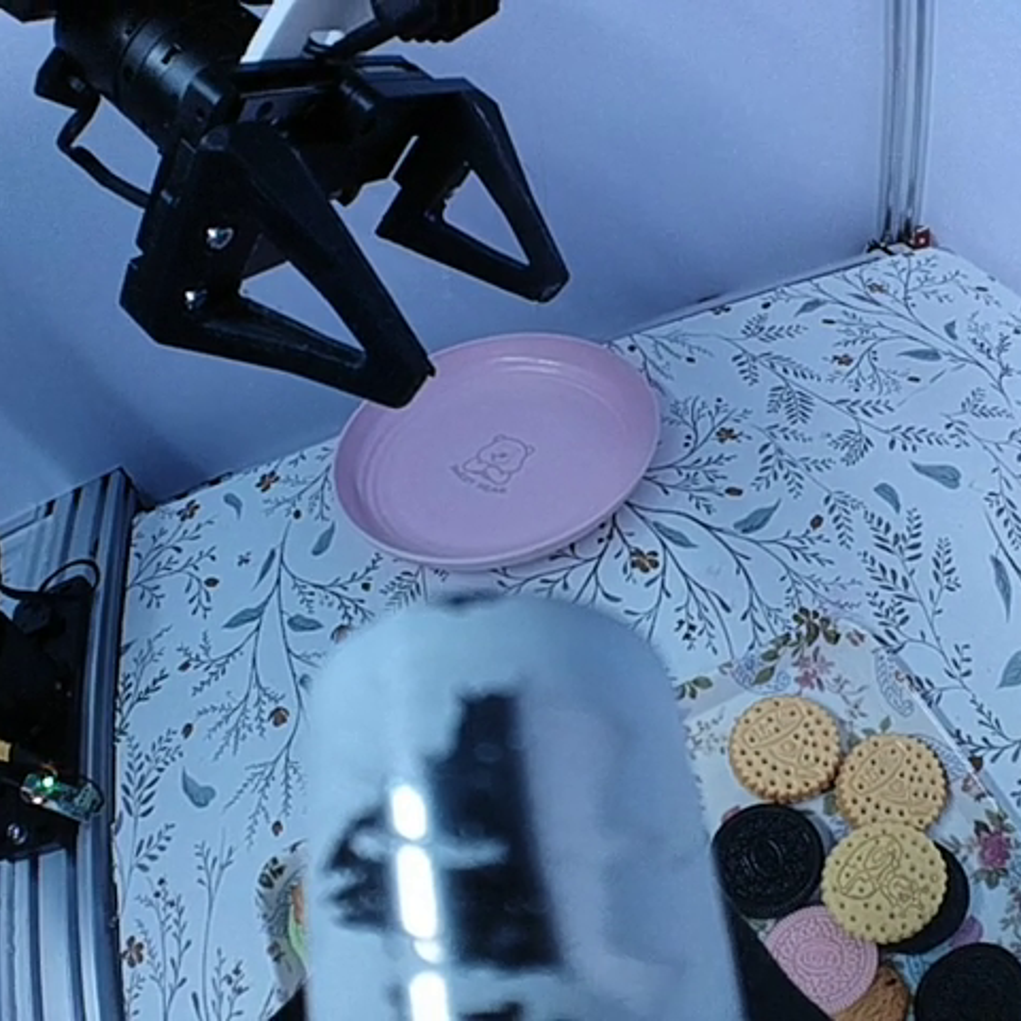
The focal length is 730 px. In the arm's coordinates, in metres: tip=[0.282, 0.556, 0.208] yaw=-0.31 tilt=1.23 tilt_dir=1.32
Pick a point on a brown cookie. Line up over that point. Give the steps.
Brown cookie: at (892, 781)
Spot straight below the gripper: (632, 1003)
Offset right in the picture ≈ 0.114 m
Offset up in the picture ≈ 0.071 m
Picture right, in the arm's axes = (cos(yaw), sin(yaw)) = (cos(-0.31), sin(-0.31)) = (0.952, -0.305)
Picture up, in the arm's axes = (-sin(yaw), cos(yaw)) = (0.305, 0.952)
Move = offset right × picture right + offset up × picture up = 0.114 × (0.952, -0.305) + 0.071 × (0.305, 0.952) = (0.130, 0.033) m
Goal = tip + move = (0.282, 0.556) + (0.130, 0.033) = (0.412, 0.589) m
Distance to move = √(0.130² + 0.033²) = 0.134 m
Lined up before moving (within 0.02 m)? 0.134 ≥ 0.02, so no
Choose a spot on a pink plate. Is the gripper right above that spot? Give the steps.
Pink plate: at (526, 441)
Spot straight below the gripper: (632, 1003)
Offset right in the picture ≈ -0.035 m
Offset up in the picture ≈ 0.316 m
Picture right, in the arm's axes = (cos(yaw), sin(yaw)) = (cos(-0.31), sin(-0.31)) = (0.952, -0.305)
Picture up, in the arm's axes = (-sin(yaw), cos(yaw)) = (0.305, 0.952)
Move = offset right × picture right + offset up × picture up = -0.035 × (0.952, -0.305) + 0.316 × (0.305, 0.952) = (0.063, 0.312) m
Goal = tip + move = (0.282, 0.556) + (0.063, 0.312) = (0.345, 0.868) m
Distance to move = √(0.063² + 0.312²) = 0.318 m
Lined up (within 0.02 m)? 0.318 ≥ 0.02, so no
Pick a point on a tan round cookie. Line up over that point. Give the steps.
Tan round cookie: at (781, 743)
Spot straight below the gripper: (632, 1003)
Offset right in the picture ≈ 0.072 m
Offset up in the picture ≈ 0.098 m
Picture right, in the arm's axes = (cos(yaw), sin(yaw)) = (cos(-0.31), sin(-0.31)) = (0.952, -0.305)
Picture up, in the arm's axes = (-sin(yaw), cos(yaw)) = (0.305, 0.952)
Move = offset right × picture right + offset up × picture up = 0.072 × (0.952, -0.305) + 0.098 × (0.305, 0.952) = (0.098, 0.071) m
Goal = tip + move = (0.282, 0.556) + (0.098, 0.071) = (0.380, 0.627) m
Distance to move = √(0.098² + 0.071²) = 0.121 m
Lined up before moving (within 0.02 m)? 0.121 ≥ 0.02, so no
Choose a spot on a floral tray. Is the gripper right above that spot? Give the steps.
Floral tray: at (830, 664)
Spot straight below the gripper: (632, 1003)
Offset right in the picture ≈ 0.104 m
Offset up in the picture ≈ 0.137 m
Picture right, in the arm's axes = (cos(yaw), sin(yaw)) = (cos(-0.31), sin(-0.31)) = (0.952, -0.305)
Picture up, in the arm's axes = (-sin(yaw), cos(yaw)) = (0.305, 0.952)
Move = offset right × picture right + offset up × picture up = 0.104 × (0.952, -0.305) + 0.137 × (0.305, 0.952) = (0.141, 0.099) m
Goal = tip + move = (0.282, 0.556) + (0.141, 0.099) = (0.423, 0.655) m
Distance to move = √(0.141² + 0.099²) = 0.172 m
Lined up (within 0.02 m)? 0.172 ≥ 0.02, so no
